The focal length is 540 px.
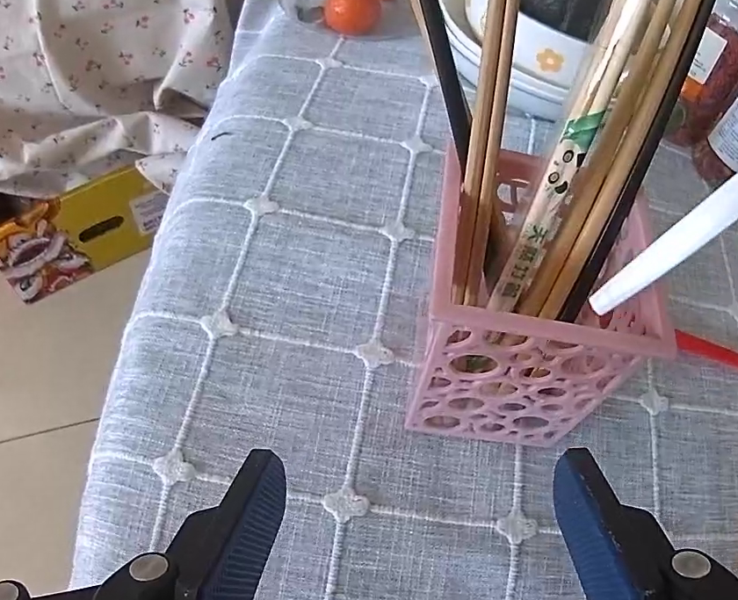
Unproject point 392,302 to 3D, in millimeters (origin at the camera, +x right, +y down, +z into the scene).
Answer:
(11, 1, 261)

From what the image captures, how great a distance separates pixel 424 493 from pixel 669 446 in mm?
128

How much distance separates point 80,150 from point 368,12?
0.337 m

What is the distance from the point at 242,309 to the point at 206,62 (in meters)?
0.339

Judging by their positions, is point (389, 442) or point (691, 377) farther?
point (691, 377)

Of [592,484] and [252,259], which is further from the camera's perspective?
[252,259]

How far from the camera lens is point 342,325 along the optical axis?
253 mm

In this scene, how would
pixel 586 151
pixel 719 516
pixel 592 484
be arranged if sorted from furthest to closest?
1. pixel 719 516
2. pixel 586 151
3. pixel 592 484

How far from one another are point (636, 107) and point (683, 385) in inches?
6.56

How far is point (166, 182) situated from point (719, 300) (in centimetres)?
53.7

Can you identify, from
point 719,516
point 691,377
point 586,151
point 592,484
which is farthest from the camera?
point 691,377

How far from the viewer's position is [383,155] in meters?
0.313

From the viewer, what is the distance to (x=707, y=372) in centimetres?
25.8

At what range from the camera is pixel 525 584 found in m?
0.193

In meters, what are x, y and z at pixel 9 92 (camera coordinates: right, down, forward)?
(-0.355, -0.203, 0.412)

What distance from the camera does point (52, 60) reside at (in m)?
0.406

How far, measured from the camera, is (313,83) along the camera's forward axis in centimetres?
34.3

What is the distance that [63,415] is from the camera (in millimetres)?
525

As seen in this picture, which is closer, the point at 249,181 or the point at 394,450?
the point at 394,450

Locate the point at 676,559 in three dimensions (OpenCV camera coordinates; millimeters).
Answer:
(48, 41, 69)

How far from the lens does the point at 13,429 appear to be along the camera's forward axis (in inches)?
20.00

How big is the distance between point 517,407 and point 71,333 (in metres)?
0.560

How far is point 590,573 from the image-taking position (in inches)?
3.21
